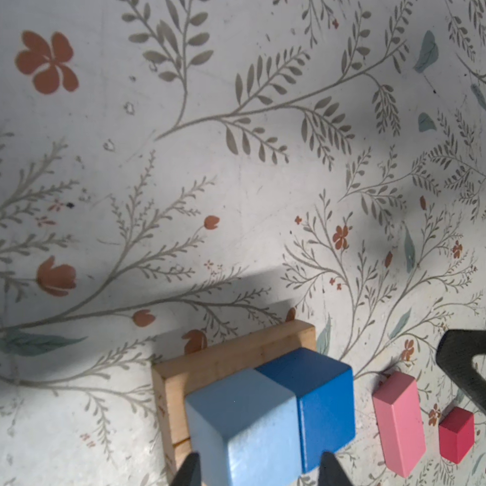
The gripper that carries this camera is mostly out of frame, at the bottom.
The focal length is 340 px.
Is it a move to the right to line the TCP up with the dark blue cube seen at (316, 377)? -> Yes.
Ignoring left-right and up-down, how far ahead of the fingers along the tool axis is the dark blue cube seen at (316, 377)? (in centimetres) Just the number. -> 3.9
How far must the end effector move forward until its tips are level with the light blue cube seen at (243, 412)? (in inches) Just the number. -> 0.8
